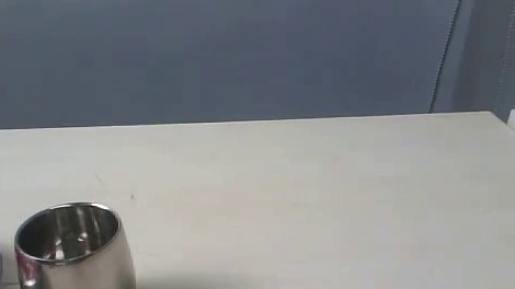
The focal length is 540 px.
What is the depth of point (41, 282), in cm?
33.5
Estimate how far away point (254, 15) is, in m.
0.86
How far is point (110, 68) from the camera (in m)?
0.88
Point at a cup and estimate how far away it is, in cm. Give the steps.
Position in the image: (76, 272)
Opposite edges: (20, 283), (132, 262)
Size in pixels = √((132 − 20)² + (283 − 262)²) = 114 px
Physical size ≈ 7.1 cm
Depth = focal length × physical size / size in pixels = 540 × 7.1 / 114 = 33.6 cm
